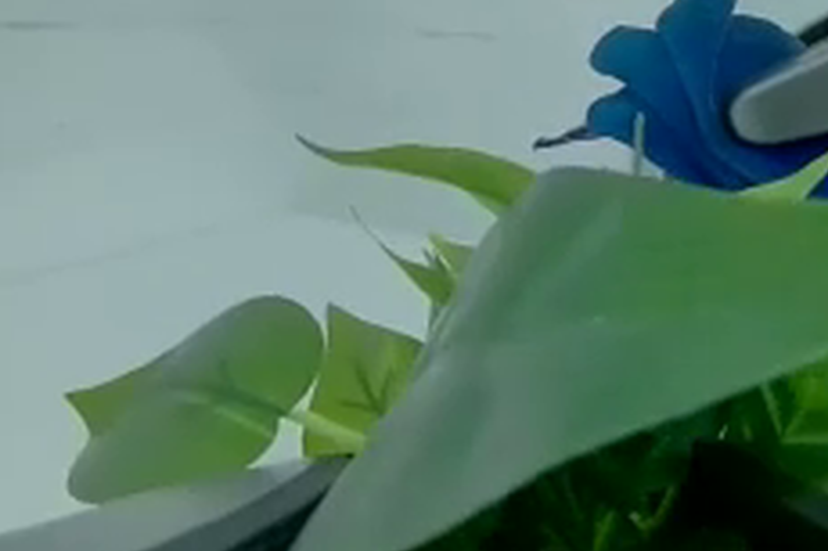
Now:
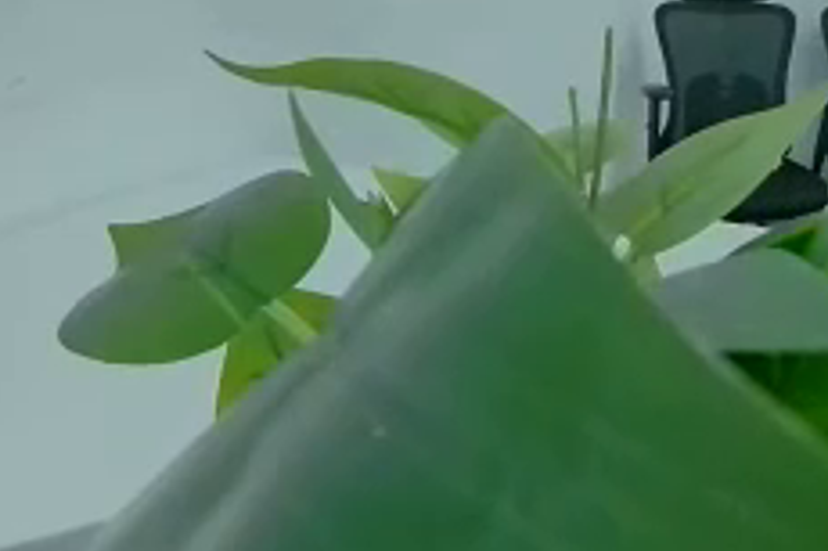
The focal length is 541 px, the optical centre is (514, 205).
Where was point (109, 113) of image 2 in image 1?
[146, 170]
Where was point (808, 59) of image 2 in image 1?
hidden
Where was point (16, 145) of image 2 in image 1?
[54, 197]
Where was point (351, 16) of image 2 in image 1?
[379, 84]
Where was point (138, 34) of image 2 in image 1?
[177, 95]
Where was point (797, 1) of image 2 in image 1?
hidden
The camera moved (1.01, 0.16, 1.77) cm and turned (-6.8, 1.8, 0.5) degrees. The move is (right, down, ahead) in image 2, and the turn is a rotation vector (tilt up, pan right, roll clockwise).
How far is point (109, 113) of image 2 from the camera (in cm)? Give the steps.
In image 1: (146, 170)
Lens distortion: too large to triangulate
Depth ≈ 61.6 cm
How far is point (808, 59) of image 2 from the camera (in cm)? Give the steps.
In image 1: hidden, so can't triangulate
Depth ≈ 232.8 cm
